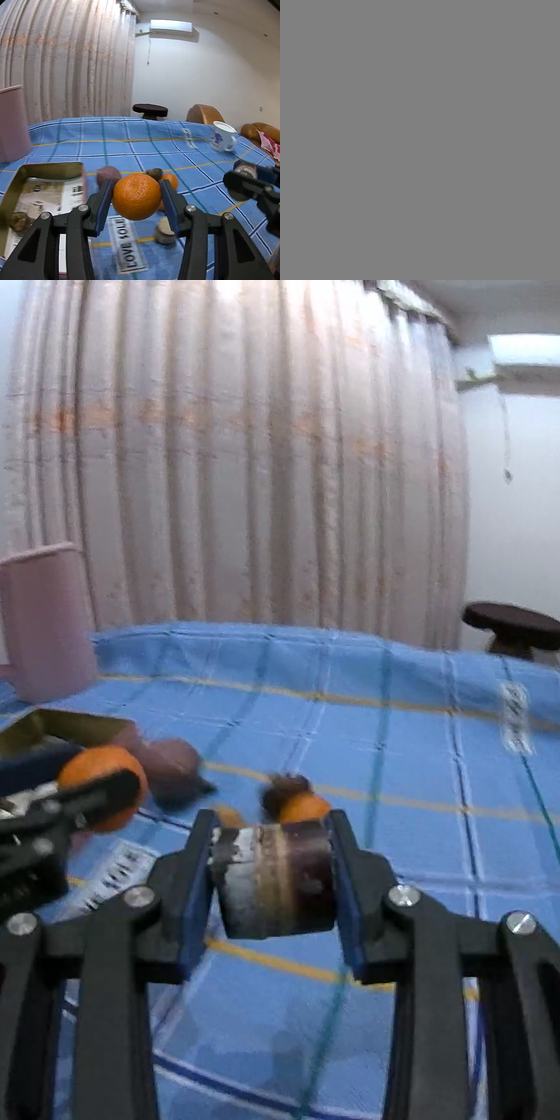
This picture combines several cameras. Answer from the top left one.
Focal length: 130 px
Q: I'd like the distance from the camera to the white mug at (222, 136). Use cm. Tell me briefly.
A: Roughly 43.0 centimetres from the viewpoint.
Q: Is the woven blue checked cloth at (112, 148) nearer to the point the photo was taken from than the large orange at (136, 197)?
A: No
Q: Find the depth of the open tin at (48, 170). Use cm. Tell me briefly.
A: The depth is 21.5 centimetres.
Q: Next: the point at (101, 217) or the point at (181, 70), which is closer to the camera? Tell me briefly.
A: I'd say the point at (101, 217).
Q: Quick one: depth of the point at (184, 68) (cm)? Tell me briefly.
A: 222.3 centimetres from the camera.
